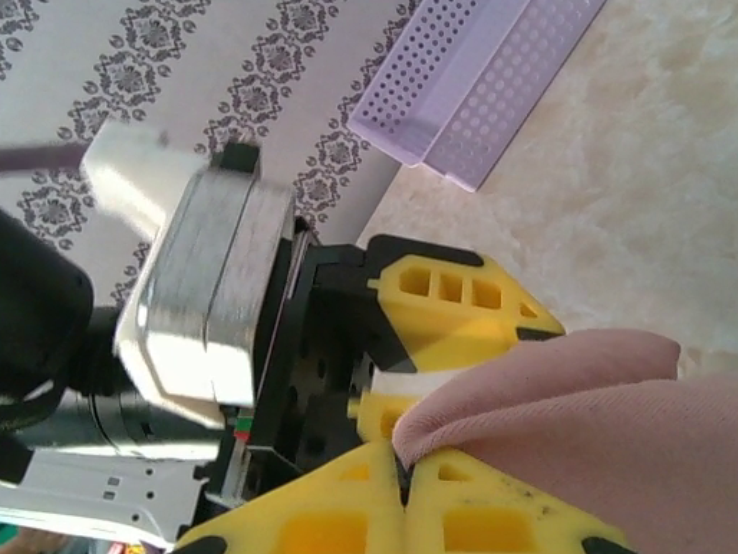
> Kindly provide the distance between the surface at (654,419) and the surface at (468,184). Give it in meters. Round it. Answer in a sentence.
The straight-line distance between the surface at (654,419) and the surface at (468,184) is 0.51 meters.
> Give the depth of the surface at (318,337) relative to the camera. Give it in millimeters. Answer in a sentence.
The z-distance from the camera to the surface at (318,337) is 186 millimeters.
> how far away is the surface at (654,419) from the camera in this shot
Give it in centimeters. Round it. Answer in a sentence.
The surface at (654,419) is at a depth of 11 centimeters.
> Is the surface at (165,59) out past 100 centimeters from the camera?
No
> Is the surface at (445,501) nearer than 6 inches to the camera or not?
Yes
